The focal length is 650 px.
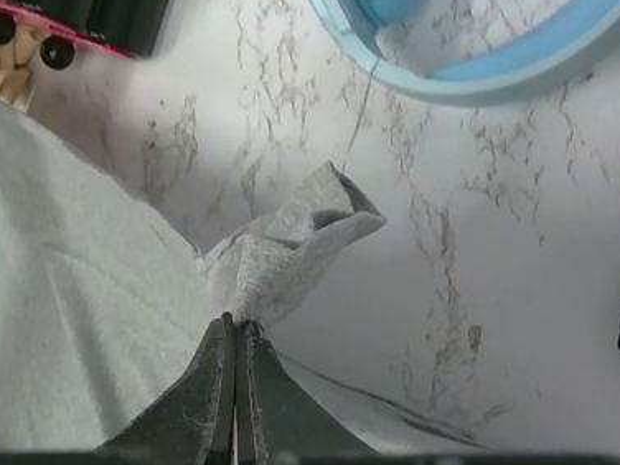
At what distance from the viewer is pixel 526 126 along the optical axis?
0.358 m

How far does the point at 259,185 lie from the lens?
0.452 metres

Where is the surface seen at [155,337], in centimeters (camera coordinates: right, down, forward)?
(-11.6, 7.8, 47.2)

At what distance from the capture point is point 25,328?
568mm

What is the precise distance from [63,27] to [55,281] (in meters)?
0.213

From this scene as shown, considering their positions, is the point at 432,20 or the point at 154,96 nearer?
the point at 432,20

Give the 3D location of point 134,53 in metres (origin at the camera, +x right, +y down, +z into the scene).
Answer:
(-0.141, -0.144, 0.509)

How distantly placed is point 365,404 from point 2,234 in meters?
0.381

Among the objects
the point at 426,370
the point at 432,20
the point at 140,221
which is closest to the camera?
the point at 426,370

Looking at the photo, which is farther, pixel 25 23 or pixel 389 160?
pixel 25 23

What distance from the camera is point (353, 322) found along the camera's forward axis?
0.398 m

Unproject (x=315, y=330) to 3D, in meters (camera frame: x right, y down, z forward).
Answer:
(0.003, 0.063, 0.412)

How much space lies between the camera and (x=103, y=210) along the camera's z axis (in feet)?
1.632

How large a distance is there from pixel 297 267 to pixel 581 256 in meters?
0.226

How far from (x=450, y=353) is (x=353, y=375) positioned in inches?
2.46

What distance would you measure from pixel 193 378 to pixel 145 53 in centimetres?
46.2

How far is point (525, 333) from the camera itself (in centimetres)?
34.4

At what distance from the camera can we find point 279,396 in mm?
97

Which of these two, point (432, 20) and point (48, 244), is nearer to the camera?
point (432, 20)

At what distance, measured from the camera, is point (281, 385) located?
4.03 inches

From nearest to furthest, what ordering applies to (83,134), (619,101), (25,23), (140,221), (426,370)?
(619,101), (426,370), (140,221), (25,23), (83,134)

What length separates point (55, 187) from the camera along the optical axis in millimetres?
529

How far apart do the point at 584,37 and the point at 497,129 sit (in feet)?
0.235
